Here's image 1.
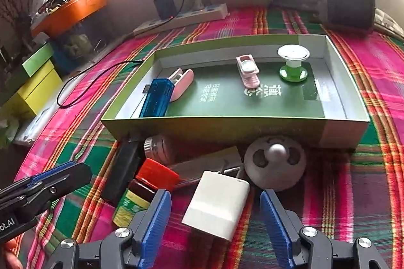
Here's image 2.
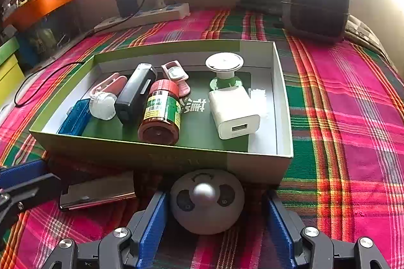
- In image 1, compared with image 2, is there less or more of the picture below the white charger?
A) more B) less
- B
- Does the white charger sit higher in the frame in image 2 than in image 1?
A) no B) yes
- B
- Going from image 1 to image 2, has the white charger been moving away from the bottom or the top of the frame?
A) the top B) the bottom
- B
